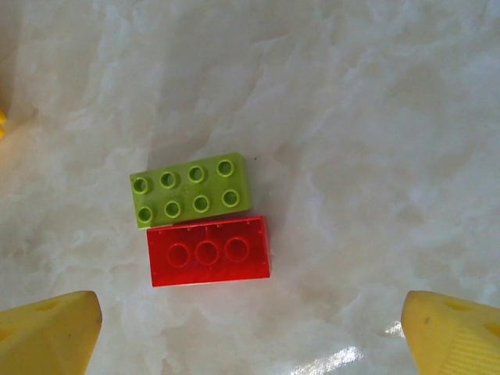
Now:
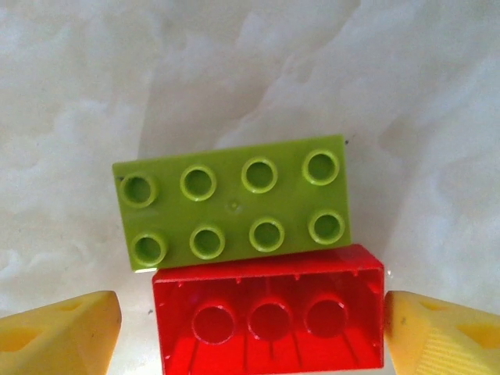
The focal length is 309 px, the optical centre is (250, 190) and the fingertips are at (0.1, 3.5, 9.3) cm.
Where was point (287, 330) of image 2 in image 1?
[215, 257]
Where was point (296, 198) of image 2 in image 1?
[214, 184]
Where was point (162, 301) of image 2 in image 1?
[151, 241]
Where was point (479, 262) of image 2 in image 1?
[345, 225]
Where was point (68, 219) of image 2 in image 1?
[110, 211]
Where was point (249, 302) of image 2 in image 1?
[195, 242]
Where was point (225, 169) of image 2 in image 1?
[180, 172]
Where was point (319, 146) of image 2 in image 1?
[225, 158]
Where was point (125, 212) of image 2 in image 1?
[134, 197]
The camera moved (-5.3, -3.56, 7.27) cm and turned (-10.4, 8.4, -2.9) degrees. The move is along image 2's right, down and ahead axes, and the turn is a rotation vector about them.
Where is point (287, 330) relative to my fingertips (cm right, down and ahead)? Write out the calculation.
Match in image 1: (215, 257)
Lens distortion: small
Corrected for the turn = (215, 257) rotated by (10.4, -8.4, 2.9) degrees = (167, 198)
Disparity in y = 198 - 330 = -132 px
Pixels from centre = 198 - 190 = 8 px
Depth = (focal length × move down - pixels from centre × move ahead) / disparity = (309 × (-3.56) - 8 × 7.27) / (-132) = (-1100.04 - 58.16) / (-132) = -1158.2 / (-132) = 8.8 cm
Right of the camera = (x - centre x) × depth / focal length = (287 - 250) × 8.8 / 309 = 1.1 cm
Down from the camera = (y - centre y) × depth / focal length = (330 - 190) × 8.8 / 309 = 4.0 cm
Offset = (right, down, depth) - fingertips = (1.1, 4.0, 8.8) - (0.1, 3.5, 9.3) = (1.0, 0.5, -0.5) cm
Would the fingertips close on that exact spot? yes
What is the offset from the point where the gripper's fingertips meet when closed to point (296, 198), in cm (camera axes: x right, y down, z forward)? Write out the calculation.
Match in image 1: (214, 184)
Lens distortion: small
Corrected for the turn = (214, 184) rotated by (10.4, -8.4, 2.9) degrees = (167, 123)
Disparity in x = 167 - 296 = -129 px
Pixels from centre = 167 - 250 = -83 px
Depth = (focal length × move right - pixels from centre × move ahead) / disparity = (309 × (-5.3) - (-83) × 7.27) / (-129) = (-1637.7 - (-603.41)) / (-129) = -1034.29 / (-129) = 8.0 cm
Right of the camera = (x - centre x) × depth / focal length = (296 - 250) × 8.0 / 309 = 1.2 cm
Down from the camera = (y - centre y) × depth / focal length = (198 - 190) × 8.0 / 309 = 0.2 cm
Offset = (right, down, depth) - fingertips = (1.2, 0.2, 8.0) - (0.1, 3.5, 9.3) = (1.1, -3.3, -1.3) cm
Would the fingertips close on that exact spot? no
